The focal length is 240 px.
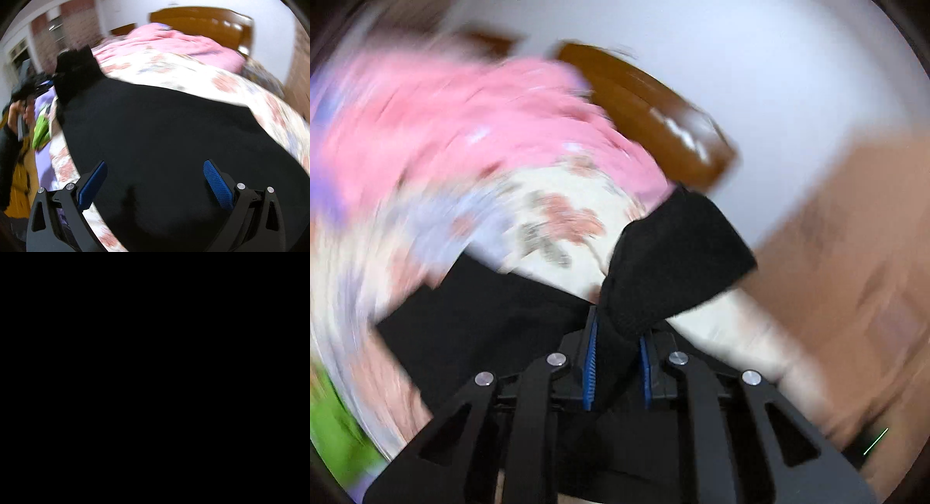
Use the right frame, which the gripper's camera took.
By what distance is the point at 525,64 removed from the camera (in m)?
1.02

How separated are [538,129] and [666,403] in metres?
0.76

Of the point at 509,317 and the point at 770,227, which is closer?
the point at 509,317

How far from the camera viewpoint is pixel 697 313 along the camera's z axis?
0.40 metres

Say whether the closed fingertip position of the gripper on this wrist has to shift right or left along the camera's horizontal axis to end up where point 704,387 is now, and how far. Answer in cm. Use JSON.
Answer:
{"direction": "right", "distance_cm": 2.6}

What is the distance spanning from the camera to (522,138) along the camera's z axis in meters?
0.53

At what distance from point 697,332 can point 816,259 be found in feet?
4.00

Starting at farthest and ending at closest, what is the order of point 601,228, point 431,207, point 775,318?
point 775,318 → point 601,228 → point 431,207

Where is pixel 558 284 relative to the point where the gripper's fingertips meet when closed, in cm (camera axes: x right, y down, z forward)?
(-6.8, -0.3, 13.0)

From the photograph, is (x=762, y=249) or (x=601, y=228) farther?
(x=762, y=249)

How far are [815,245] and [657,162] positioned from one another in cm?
119.8

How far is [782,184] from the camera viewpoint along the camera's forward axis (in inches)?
59.43

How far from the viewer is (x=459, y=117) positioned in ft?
1.34

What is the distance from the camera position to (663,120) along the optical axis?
149.5cm

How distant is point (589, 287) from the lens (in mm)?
289

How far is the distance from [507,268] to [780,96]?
6.927ft

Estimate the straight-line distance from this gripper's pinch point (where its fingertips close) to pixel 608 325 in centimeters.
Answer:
2.4

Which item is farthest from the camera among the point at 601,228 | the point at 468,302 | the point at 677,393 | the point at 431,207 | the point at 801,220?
the point at 801,220

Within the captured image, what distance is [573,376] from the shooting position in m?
0.07

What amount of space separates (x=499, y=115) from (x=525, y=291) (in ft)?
2.00

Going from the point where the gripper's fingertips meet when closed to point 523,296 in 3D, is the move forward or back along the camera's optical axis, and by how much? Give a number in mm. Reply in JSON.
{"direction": "forward", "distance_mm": 73}

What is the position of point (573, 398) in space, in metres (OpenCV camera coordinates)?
(-0.014, 0.043, 0.062)

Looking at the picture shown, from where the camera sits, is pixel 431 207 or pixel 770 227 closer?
pixel 431 207

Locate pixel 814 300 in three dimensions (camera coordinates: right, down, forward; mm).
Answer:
(977, 225, 889)

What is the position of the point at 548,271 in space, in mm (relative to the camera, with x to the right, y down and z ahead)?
(-80, 18, 262)

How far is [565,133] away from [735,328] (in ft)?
2.61

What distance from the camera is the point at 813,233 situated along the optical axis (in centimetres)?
118.9
